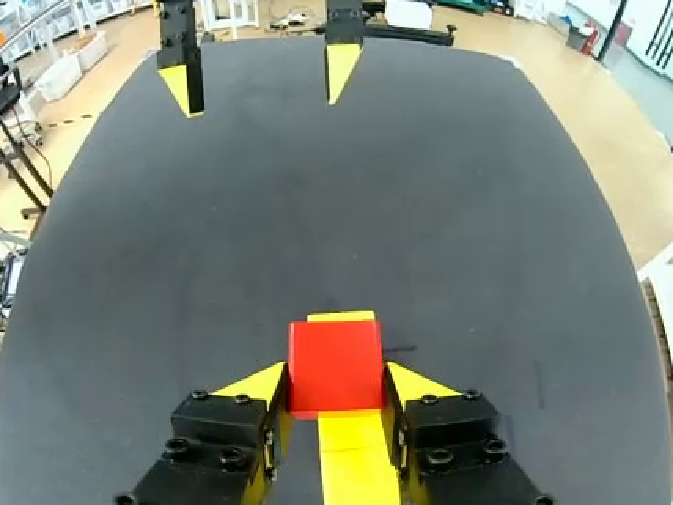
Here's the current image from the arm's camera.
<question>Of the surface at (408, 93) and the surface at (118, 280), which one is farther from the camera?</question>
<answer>the surface at (408, 93)</answer>
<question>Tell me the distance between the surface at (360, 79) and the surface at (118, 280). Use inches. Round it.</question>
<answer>around 15 inches</answer>
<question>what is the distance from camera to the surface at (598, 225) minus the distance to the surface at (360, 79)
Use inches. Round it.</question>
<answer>around -4 inches</answer>
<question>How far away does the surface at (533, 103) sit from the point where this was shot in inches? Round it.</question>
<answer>around 16 inches</answer>
